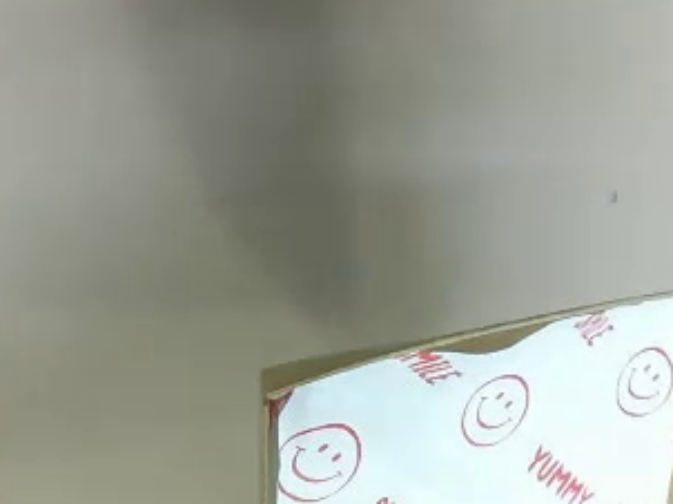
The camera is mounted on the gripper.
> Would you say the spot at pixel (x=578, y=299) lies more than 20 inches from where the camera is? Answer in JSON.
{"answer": false}
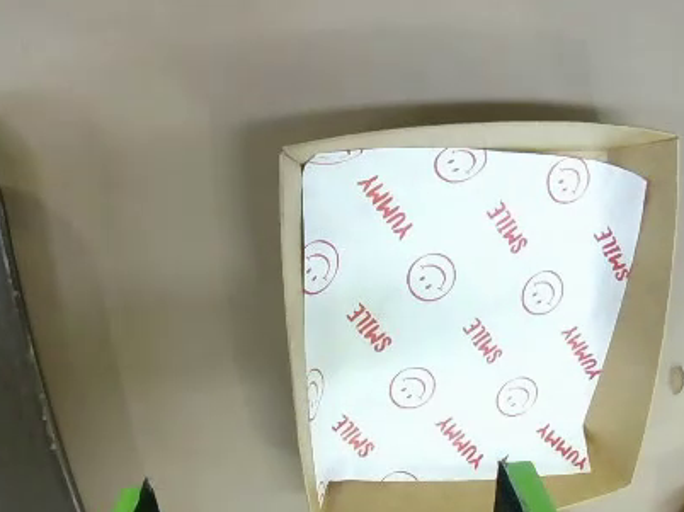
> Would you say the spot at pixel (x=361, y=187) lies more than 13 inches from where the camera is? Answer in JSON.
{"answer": false}
